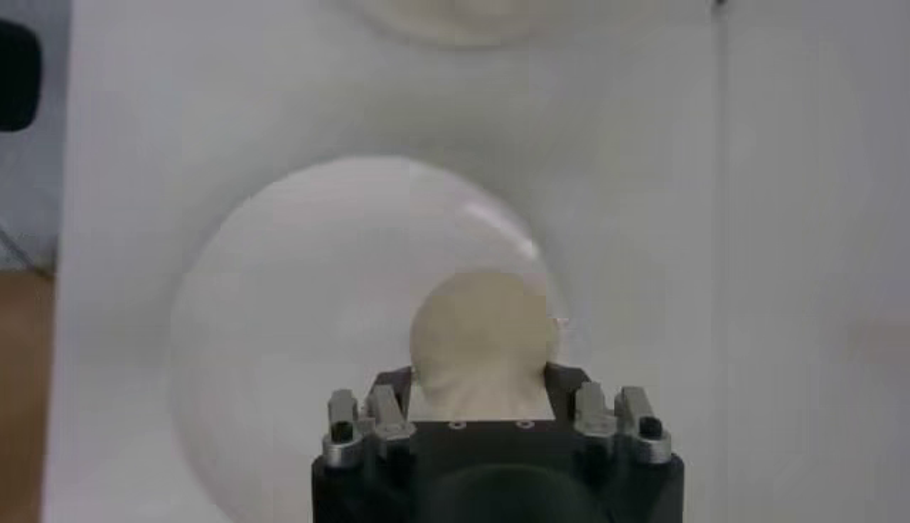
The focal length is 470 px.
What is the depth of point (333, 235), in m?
0.367
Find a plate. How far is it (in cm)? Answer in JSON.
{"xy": [286, 314], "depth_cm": 35.8}
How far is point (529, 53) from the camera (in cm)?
43.4
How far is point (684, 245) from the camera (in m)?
0.481
